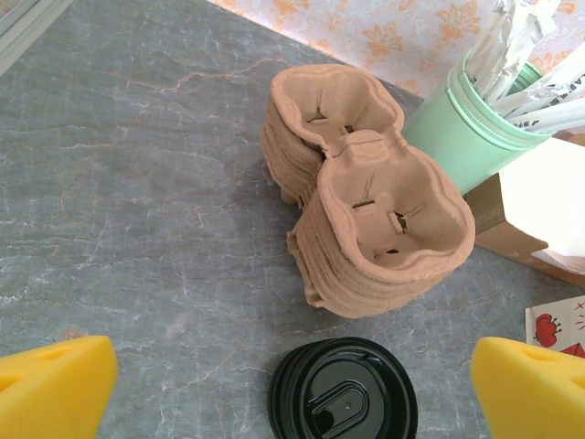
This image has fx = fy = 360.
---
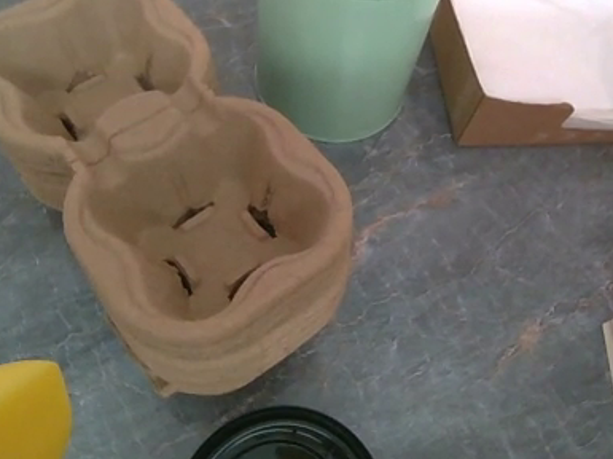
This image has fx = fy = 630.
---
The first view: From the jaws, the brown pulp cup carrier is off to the right as seen in the photo.
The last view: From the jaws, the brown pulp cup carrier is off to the left as seen in the photo.
